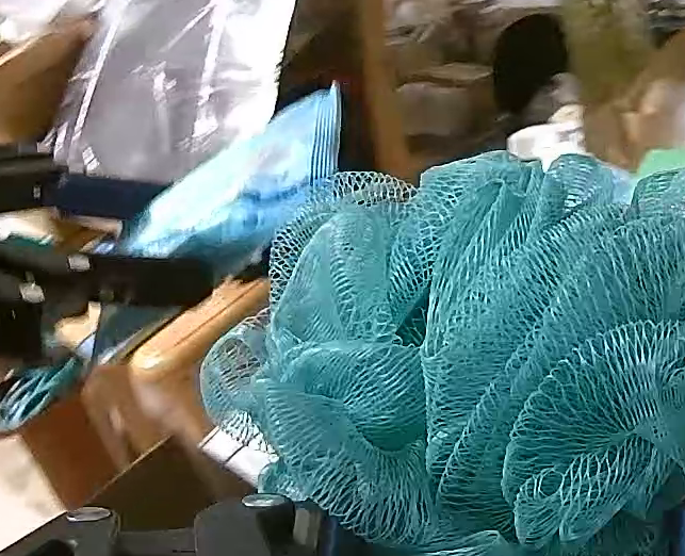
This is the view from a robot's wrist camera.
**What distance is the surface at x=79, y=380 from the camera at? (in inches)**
I'd say 45.1 in.

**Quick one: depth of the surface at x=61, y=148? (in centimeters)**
Looks like 102.5 cm.

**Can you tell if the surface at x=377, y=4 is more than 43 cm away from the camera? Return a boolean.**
True

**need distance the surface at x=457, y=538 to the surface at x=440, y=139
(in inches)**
About 40.9 in apart.

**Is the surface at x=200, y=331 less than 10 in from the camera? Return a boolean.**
False

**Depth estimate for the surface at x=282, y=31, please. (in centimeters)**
I'd say 76.8 cm.

